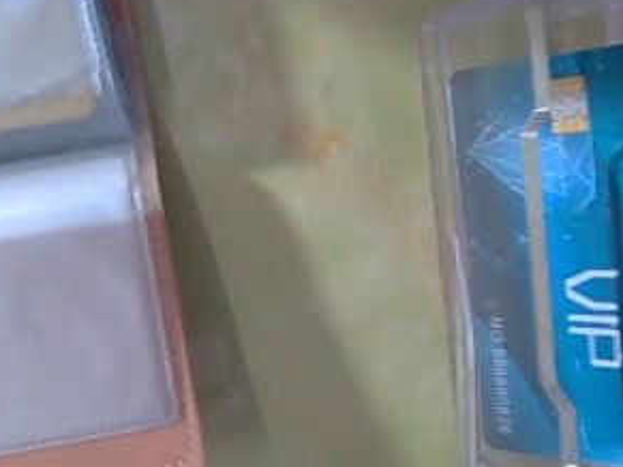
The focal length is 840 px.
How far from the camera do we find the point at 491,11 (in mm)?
187

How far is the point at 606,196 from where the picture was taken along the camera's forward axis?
0.15 meters

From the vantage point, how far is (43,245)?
18.9 centimetres

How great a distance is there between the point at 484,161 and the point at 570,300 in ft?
0.12

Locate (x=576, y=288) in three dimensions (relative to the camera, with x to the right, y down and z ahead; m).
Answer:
(0.052, 0.011, 0.158)

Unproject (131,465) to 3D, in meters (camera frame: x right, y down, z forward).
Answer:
(-0.038, 0.051, 0.188)

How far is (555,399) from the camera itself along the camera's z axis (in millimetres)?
163

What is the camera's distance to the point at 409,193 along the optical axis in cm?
19.4

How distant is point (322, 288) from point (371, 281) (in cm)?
1.2

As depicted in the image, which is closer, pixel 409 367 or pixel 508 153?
pixel 508 153

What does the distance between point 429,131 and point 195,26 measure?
56mm

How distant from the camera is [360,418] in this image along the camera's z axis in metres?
0.20

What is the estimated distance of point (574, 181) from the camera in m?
0.15

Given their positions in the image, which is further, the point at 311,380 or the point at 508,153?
the point at 311,380

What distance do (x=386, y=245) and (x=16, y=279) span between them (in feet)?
0.26

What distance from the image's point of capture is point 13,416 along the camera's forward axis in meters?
0.19

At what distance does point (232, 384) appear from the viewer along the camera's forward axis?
20.1 cm

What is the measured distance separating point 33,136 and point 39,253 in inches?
0.97

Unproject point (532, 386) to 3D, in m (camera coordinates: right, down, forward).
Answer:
(0.046, 0.032, 0.170)

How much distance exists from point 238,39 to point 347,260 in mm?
55
